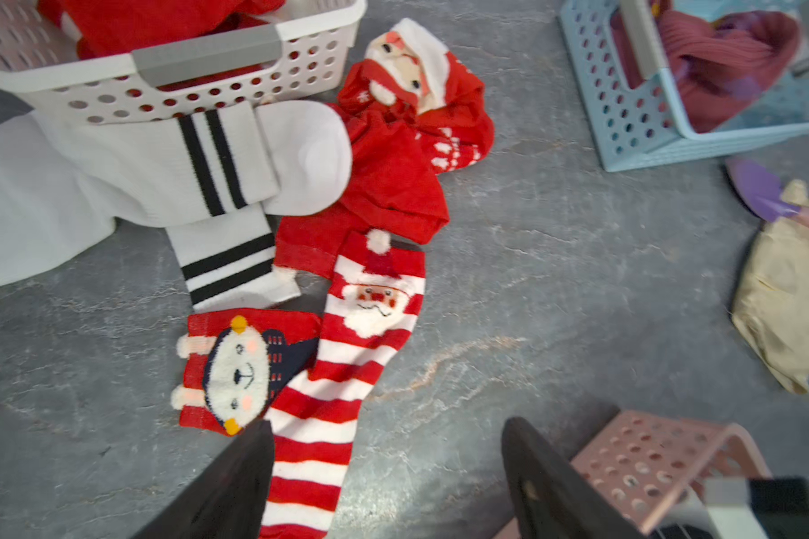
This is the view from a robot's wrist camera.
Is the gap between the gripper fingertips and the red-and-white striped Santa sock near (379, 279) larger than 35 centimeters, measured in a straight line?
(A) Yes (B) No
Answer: (B)
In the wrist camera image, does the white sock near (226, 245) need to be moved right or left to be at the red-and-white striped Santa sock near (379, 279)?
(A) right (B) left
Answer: (A)
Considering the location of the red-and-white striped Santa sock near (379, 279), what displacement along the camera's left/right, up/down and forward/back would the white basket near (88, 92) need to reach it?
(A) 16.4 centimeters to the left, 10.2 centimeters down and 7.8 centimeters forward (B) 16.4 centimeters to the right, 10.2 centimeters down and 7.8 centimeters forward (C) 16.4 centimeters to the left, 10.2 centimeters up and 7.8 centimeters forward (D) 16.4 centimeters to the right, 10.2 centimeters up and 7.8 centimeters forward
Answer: (B)
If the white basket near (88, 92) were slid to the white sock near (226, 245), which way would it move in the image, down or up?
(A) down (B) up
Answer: (A)
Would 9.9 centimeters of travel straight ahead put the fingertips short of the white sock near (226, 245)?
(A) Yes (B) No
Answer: (A)
